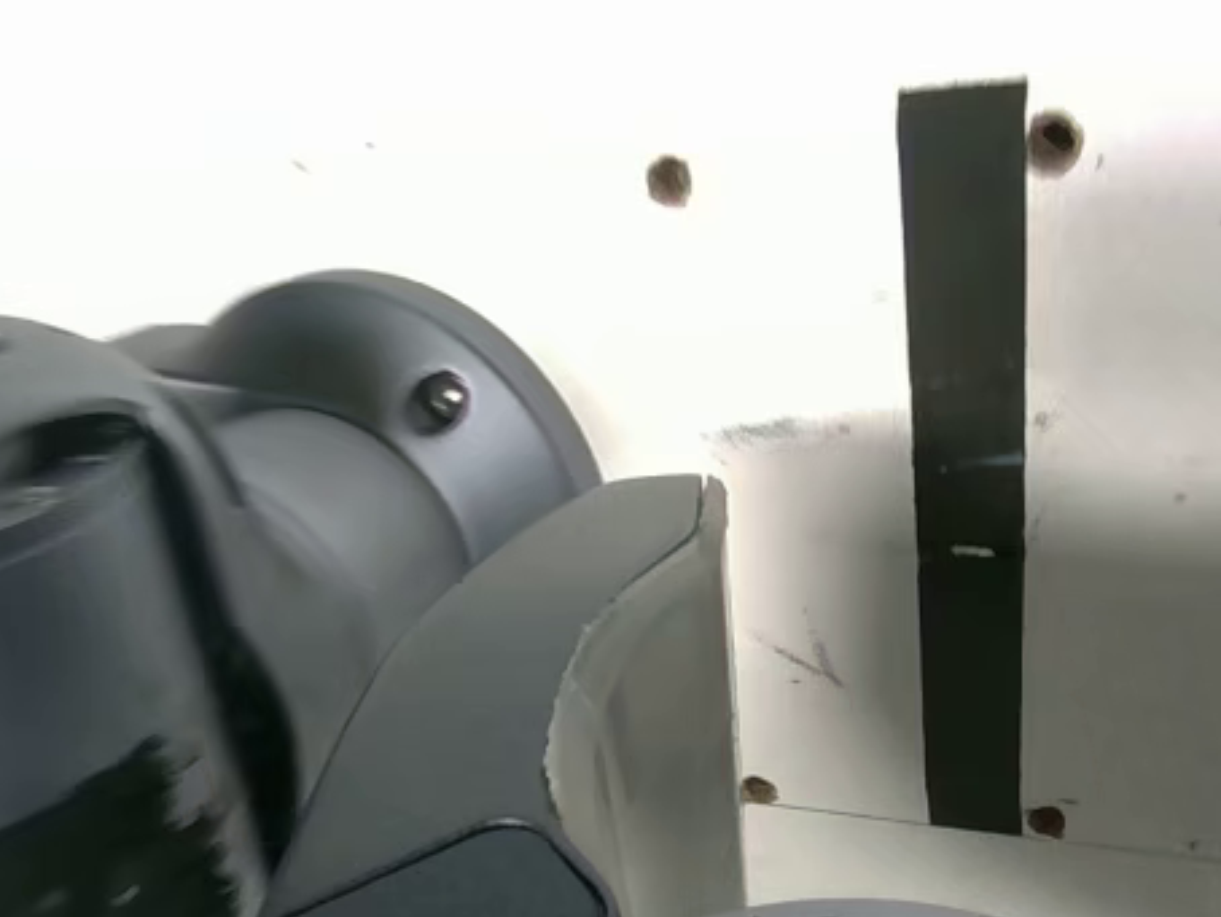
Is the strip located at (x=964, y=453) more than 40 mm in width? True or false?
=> false
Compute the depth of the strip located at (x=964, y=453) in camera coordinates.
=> approx. 191 mm
